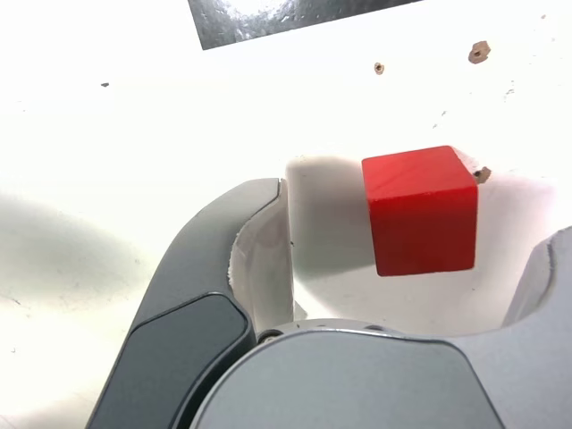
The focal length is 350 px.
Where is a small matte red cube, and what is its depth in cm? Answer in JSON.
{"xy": [418, 211], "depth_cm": 13.2}
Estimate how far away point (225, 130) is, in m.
0.17
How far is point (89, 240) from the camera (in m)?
0.22
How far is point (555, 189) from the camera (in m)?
0.16
